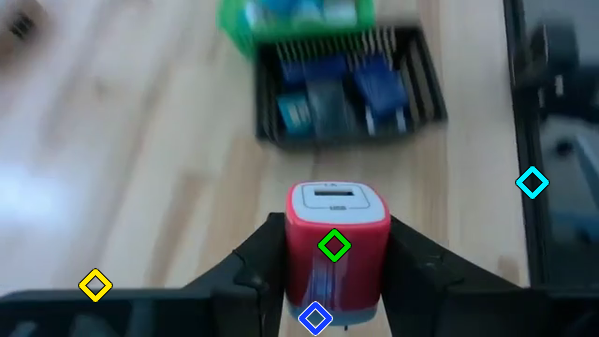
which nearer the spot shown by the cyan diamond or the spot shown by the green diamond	spot shown by the green diamond
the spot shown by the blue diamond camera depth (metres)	0.083
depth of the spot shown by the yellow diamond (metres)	0.265
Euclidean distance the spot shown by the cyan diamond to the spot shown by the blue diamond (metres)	0.272
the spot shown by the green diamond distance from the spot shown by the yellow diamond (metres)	0.280
